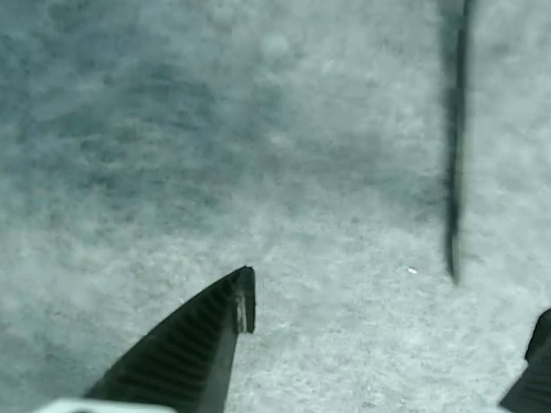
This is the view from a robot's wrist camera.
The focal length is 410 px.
Let me know the depth of point (487, 190). (Unit: mm) No need to be exact. Depth: 128mm.
Camera distance of point (506, 238)? (Unit: mm) No need to be exact. Its depth is about 135mm.
Compute the norm of the vector from point (487, 190) to point (549, 199). (Unit: mm) No need to be exact. I get 21mm.
the depth at point (218, 222)? (Unit: mm) No need to be exact. Around 132mm.
